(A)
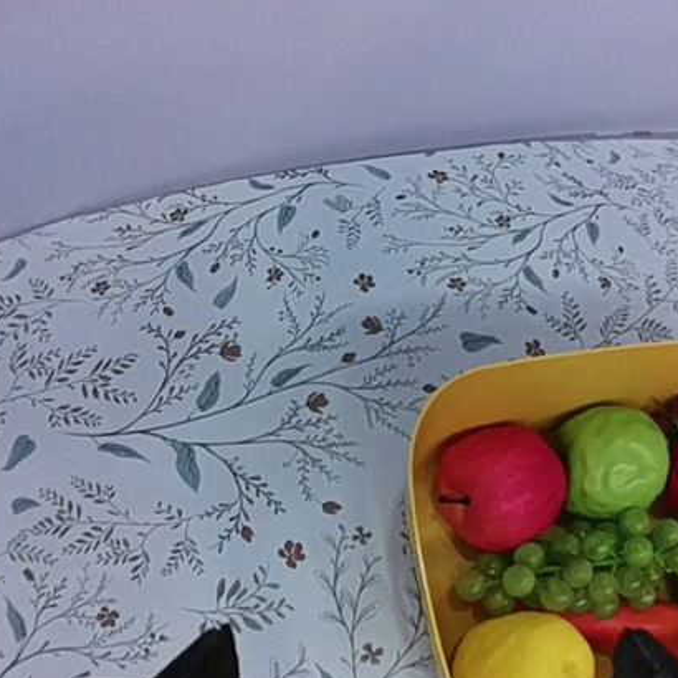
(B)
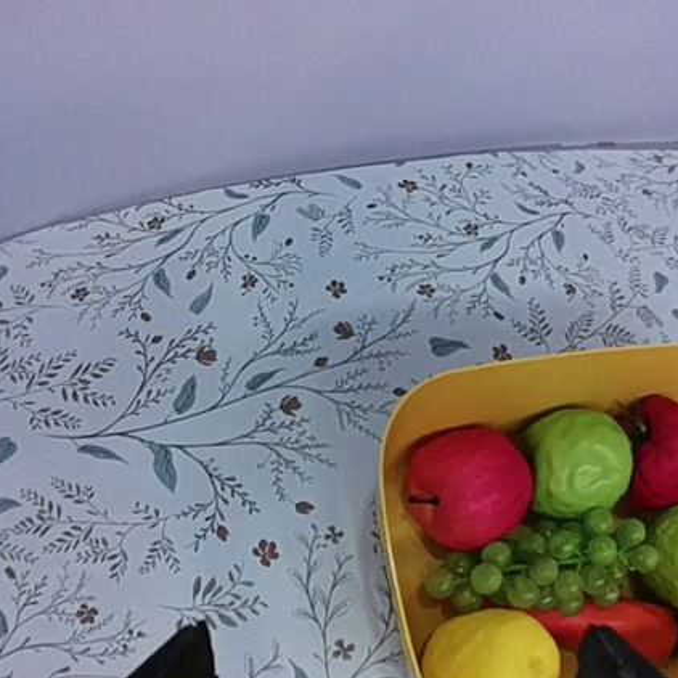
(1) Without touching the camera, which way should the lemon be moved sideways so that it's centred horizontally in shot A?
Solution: Left.
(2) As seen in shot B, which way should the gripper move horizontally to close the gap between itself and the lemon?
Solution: Right.
